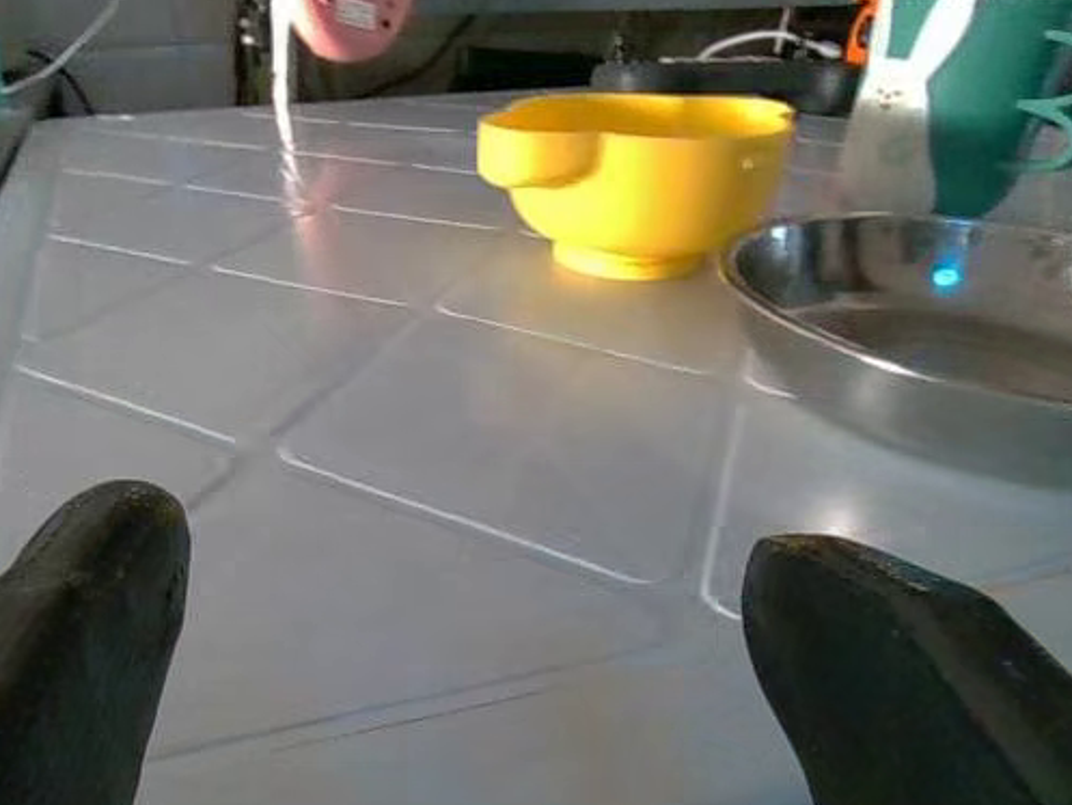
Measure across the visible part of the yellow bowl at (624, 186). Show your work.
Physical size ≈ 10.3 cm
Edge pixels: (491, 182), (775, 191)
Apparent size = √((775 − 491)² + (191 − 182)²) = 284 px
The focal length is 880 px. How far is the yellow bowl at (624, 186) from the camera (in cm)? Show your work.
Distance = focal length × physical size / apparent size = 880 × 10.3 / 284 = 31.9 cm
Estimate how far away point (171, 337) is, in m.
0.290
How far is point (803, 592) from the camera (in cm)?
9.0
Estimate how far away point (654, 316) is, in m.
0.300
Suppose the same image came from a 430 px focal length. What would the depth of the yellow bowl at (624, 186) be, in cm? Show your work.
Distance = focal length × physical size / apparent size = 430 × 10.3 / 284 = 15.6 cm
